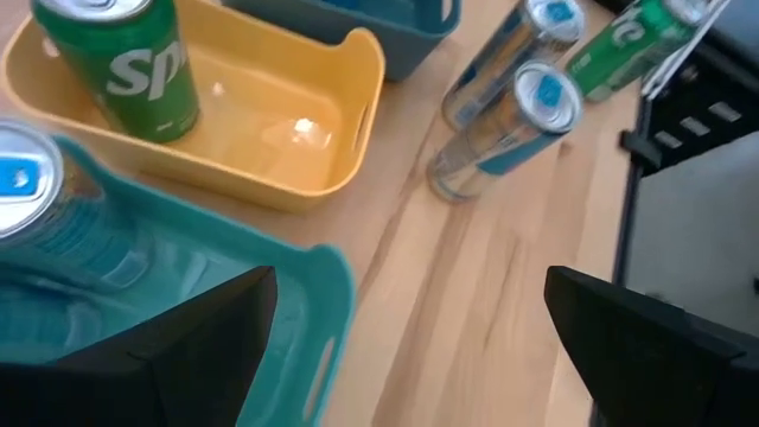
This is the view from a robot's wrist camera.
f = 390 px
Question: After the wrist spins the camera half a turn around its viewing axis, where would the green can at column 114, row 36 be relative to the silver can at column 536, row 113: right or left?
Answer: right

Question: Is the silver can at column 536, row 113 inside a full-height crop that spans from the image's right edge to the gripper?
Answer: yes

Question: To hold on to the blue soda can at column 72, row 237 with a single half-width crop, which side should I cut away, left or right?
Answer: right

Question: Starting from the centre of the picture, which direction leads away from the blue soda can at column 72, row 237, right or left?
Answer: right

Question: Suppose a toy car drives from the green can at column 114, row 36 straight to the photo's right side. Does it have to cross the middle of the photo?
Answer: yes

